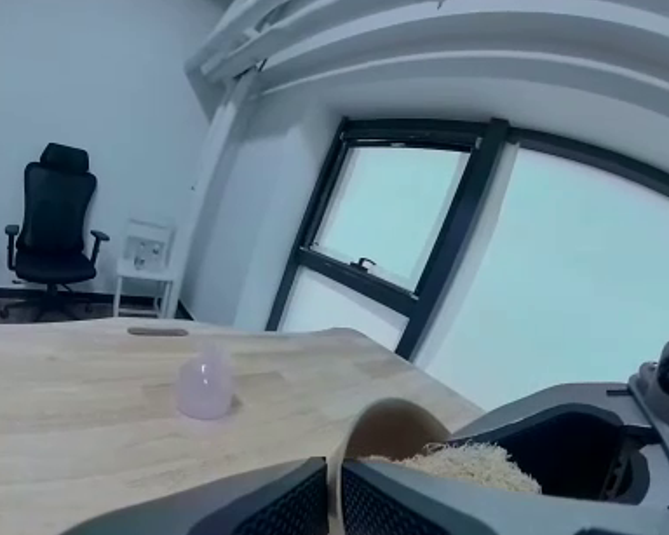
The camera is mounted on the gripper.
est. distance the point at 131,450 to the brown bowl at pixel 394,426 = 26.6 centimeters
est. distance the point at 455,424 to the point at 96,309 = 243.9 centimeters
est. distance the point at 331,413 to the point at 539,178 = 122.2 centimeters
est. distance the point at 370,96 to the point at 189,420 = 156.6 centimeters
